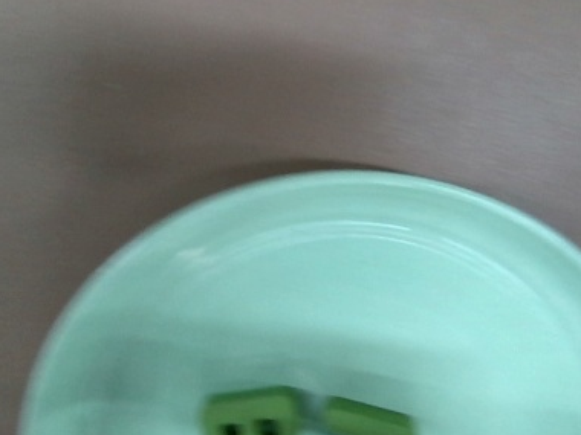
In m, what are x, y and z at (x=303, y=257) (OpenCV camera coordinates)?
(0.004, 0.012, 0.179)

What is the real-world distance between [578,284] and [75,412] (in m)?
0.157

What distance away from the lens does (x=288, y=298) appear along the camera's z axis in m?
0.183

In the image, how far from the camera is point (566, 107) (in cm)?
17.3

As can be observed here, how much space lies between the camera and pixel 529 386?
0.181 meters

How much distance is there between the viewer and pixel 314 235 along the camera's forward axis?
0.578ft

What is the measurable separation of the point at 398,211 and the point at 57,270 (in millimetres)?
109

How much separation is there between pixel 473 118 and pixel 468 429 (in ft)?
0.326

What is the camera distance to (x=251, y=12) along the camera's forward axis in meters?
0.175

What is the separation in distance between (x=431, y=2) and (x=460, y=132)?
0.123 ft

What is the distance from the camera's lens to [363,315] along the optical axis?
18.2 cm

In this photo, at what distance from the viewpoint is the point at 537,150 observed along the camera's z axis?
0.575 ft

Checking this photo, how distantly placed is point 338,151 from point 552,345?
8.9 cm

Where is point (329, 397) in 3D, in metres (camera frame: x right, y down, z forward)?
(0.013, 0.059, 0.188)

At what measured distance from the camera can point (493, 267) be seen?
173 millimetres

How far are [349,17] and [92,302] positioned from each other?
110mm

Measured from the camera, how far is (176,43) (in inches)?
6.99

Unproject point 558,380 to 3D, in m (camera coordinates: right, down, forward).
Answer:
(0.085, 0.051, 0.178)
